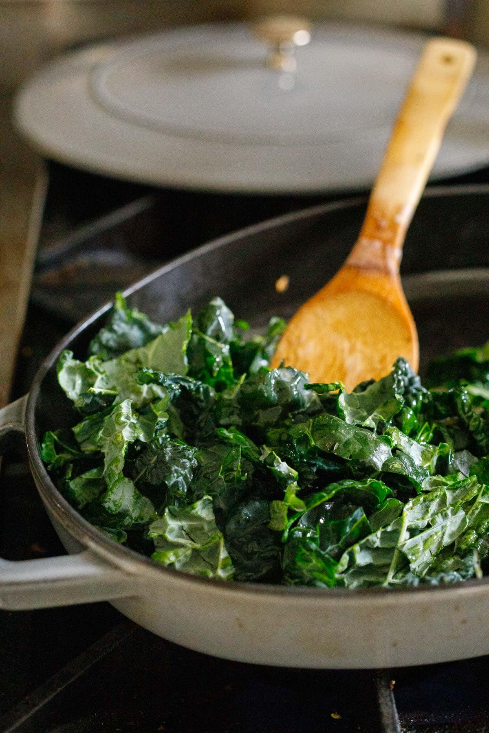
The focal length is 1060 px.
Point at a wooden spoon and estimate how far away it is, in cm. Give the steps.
Position in the image: (372, 267)
Opposite edges: (331, 381), (454, 41)
Apparent size = √((454 − 331)² + (381 − 41)²) = 362 px
Physical size ≈ 21.9 cm
Distance from the camera = focal length × physical size / apparent size = 1060 × 21.9 / 362 = 64.1 cm
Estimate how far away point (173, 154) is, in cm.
76.1
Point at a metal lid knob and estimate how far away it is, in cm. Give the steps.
Position in the image: (283, 38)
Opposite edges: (280, 15), (286, 70)
Apparent size = √((286 − 280)² + (70 − 15)²) = 55 px
Physical size ≈ 4.7 cm
Distance from the camera = focal length × physical size / apparent size = 1060 × 4.7 / 55 = 90.6 cm
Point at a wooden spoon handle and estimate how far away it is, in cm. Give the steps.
Position in the image: (413, 150)
Opposite edges: (369, 264), (453, 40)
Apparent size = √((453 − 369)² + (264 − 40)²) = 239 px
Physical size ≈ 15.5 cm
Distance from the camera = focal length × physical size / apparent size = 1060 × 15.5 / 239 = 68.7 cm
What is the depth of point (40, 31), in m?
1.215
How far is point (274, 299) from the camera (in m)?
0.701
